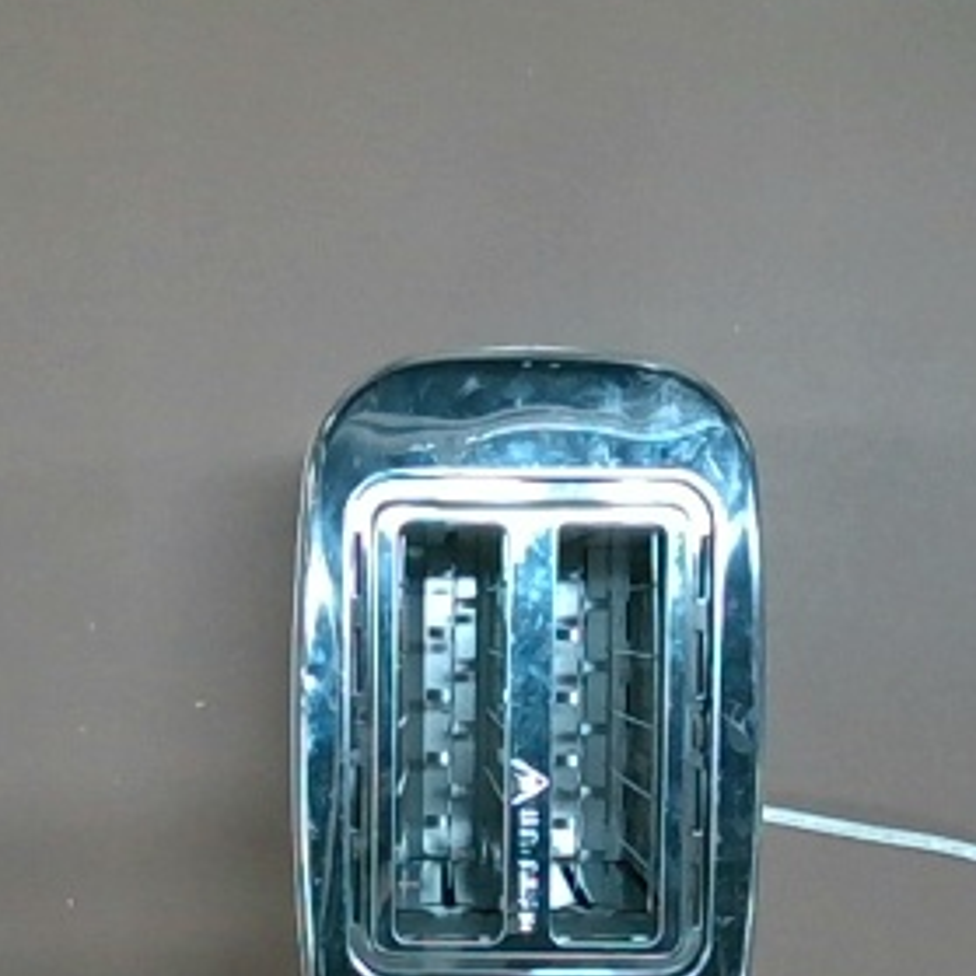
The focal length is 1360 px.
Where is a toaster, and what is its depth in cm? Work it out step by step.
Pixel: (526, 732)
Edges: (299, 729), (757, 729)
Apparent span = 757 - 299 = 458 px
Real span ≈ 15.2 cm
Distance = focal length * real span / apparent span = 1360 * 15.2 / 458 = 45.1 cm
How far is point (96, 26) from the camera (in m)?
0.611
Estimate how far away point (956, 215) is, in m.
0.615
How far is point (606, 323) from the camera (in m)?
0.618
